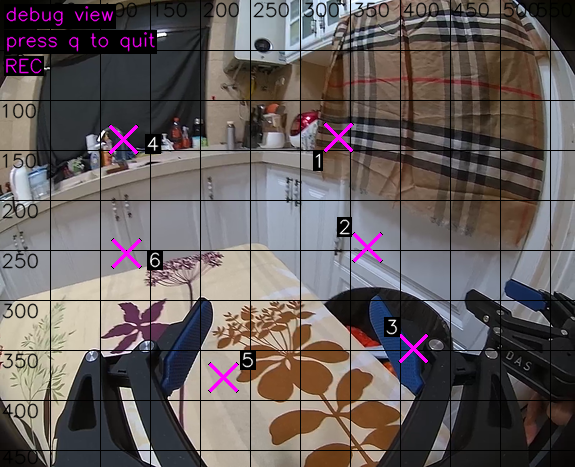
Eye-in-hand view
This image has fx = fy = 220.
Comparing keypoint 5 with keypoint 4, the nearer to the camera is keypoint 5.
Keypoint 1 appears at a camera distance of 23.3 inches.
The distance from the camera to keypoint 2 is 26.5 inches.
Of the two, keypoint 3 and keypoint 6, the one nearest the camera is keypoint 3.
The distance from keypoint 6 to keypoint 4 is 31.2 inches.
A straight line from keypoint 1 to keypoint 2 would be 13.9 inches long.
